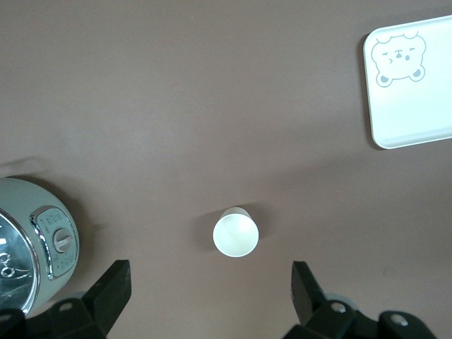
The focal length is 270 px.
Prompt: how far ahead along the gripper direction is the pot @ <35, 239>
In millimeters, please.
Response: 245 mm.

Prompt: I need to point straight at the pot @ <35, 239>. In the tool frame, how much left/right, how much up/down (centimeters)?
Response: 28.4 cm to the left, then 6.2 cm down.

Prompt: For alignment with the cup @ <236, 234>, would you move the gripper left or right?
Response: Right.

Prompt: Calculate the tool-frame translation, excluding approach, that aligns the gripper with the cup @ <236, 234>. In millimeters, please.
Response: 23 mm to the right, then 69 mm down.

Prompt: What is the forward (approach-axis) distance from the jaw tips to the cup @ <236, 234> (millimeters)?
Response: 299 mm.

